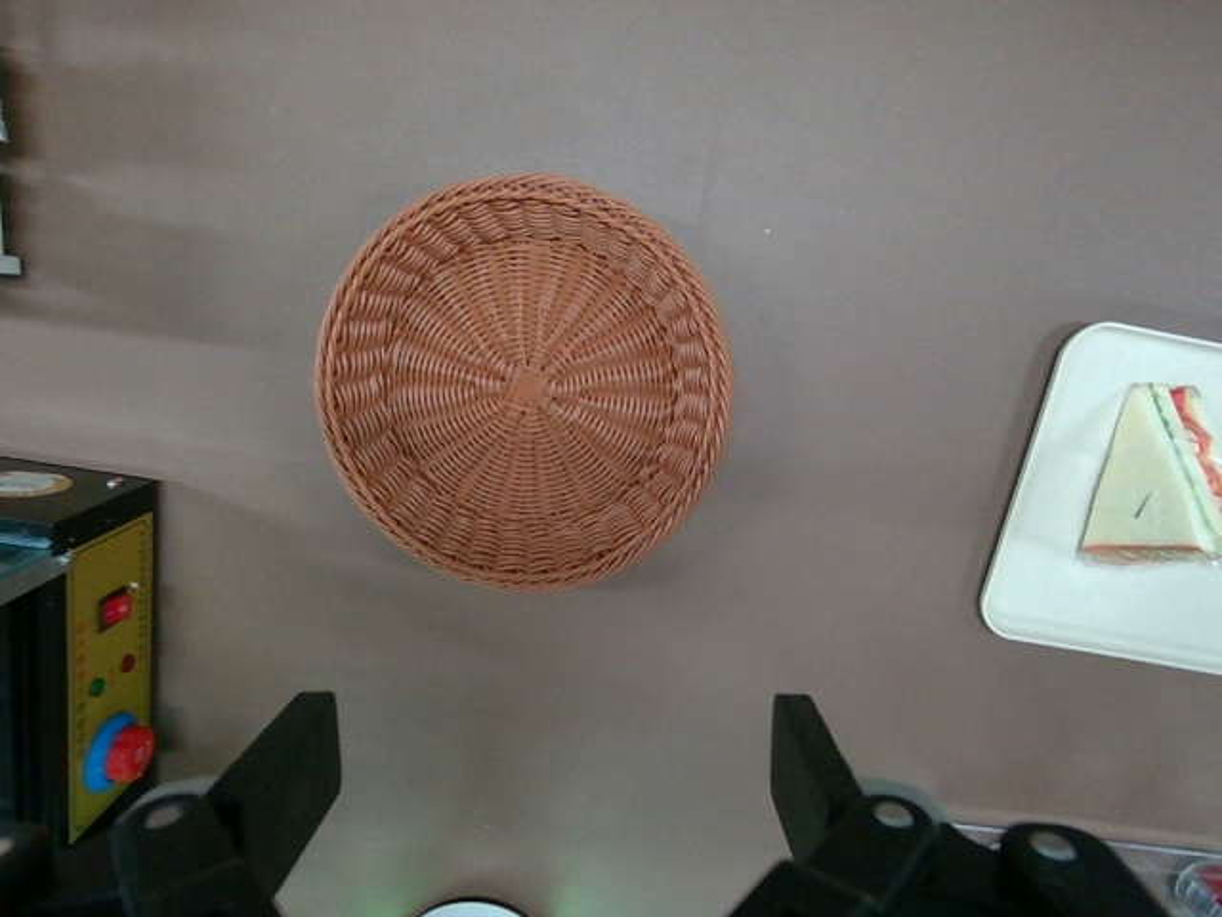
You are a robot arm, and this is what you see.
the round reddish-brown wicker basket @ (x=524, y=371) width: 0.29 metres
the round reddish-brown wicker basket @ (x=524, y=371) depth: 0.56 metres
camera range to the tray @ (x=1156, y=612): 0.62 metres
